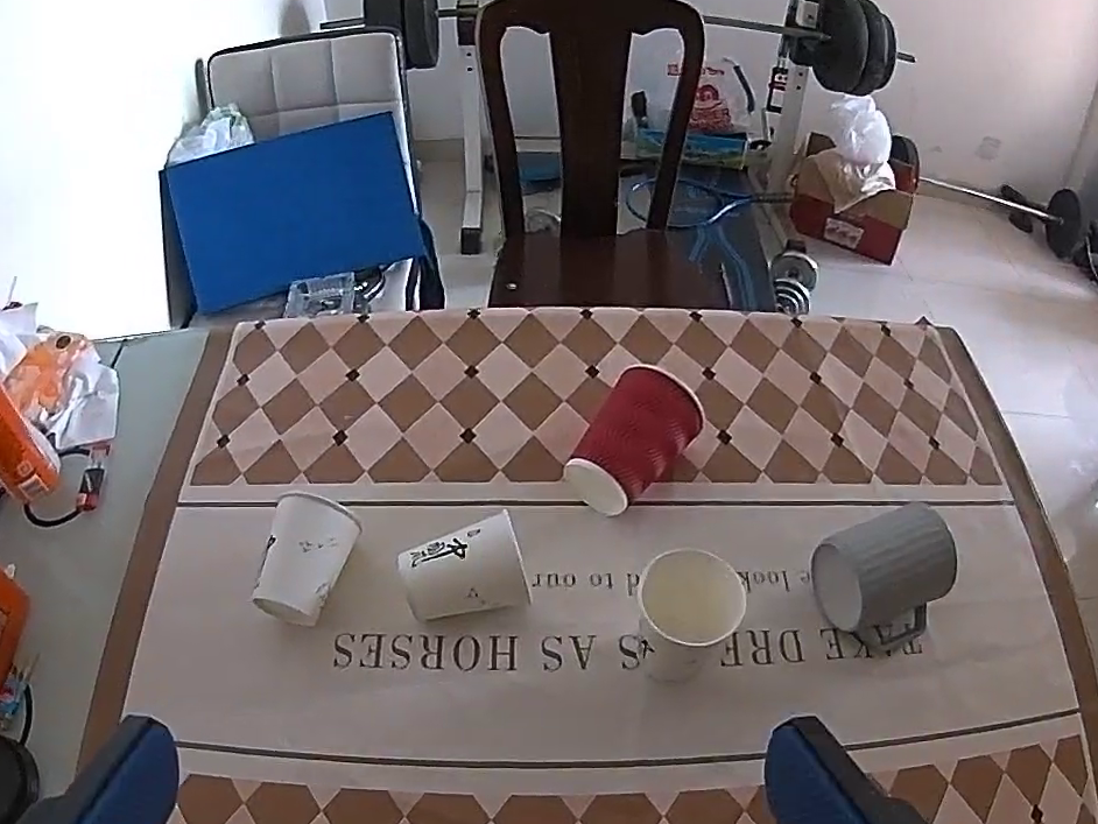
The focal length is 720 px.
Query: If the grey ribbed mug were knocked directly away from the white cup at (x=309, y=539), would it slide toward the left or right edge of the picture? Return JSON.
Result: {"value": "right"}
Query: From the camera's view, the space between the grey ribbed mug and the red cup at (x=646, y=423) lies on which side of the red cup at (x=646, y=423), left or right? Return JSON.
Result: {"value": "right"}
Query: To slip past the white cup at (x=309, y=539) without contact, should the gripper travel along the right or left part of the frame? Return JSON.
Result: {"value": "right"}
